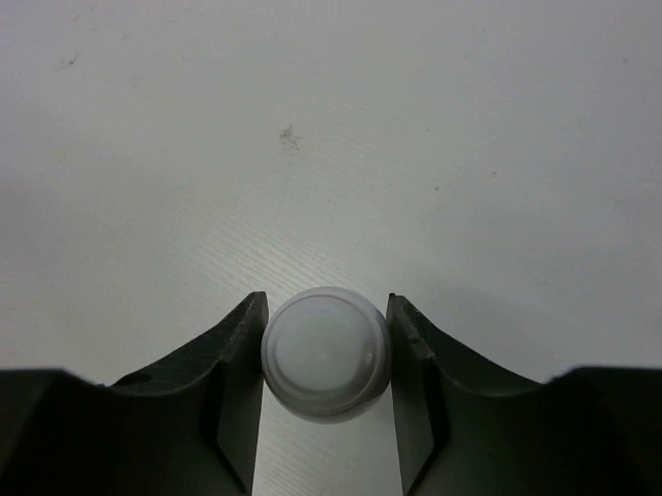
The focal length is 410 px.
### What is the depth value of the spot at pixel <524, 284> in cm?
The spot at pixel <524, 284> sits 24.8cm from the camera.

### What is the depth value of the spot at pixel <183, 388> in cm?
The spot at pixel <183, 388> sits 6.5cm from the camera.

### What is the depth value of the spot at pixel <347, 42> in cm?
The spot at pixel <347, 42> sits 30.6cm from the camera.

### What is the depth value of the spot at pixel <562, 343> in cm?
The spot at pixel <562, 343> sits 23.7cm from the camera.

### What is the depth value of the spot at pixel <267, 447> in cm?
The spot at pixel <267, 447> sits 23.2cm from the camera.

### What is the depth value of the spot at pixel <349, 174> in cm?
The spot at pixel <349, 174> sits 27.6cm from the camera.

